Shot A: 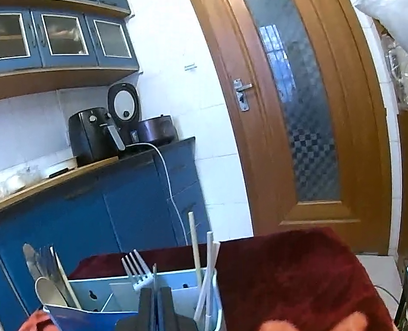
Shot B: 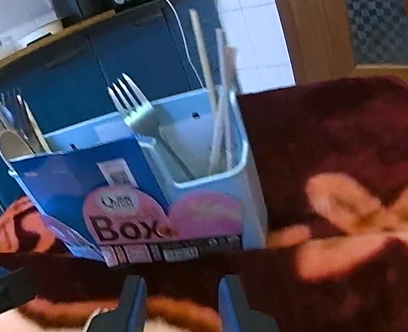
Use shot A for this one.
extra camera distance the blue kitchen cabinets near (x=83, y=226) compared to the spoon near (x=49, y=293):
62 cm.
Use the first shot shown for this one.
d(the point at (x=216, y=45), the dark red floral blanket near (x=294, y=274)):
133 cm.
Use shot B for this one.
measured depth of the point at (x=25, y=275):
16 cm.
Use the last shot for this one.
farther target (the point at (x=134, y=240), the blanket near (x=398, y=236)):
The point at (x=134, y=240).
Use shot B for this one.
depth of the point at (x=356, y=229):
25 cm.
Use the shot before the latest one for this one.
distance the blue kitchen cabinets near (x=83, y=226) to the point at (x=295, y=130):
111 cm.
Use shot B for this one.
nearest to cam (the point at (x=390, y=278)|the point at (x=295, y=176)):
The point at (x=390, y=278).
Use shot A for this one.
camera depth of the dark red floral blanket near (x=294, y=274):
36 cm.
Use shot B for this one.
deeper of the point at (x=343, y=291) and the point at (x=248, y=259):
The point at (x=248, y=259).
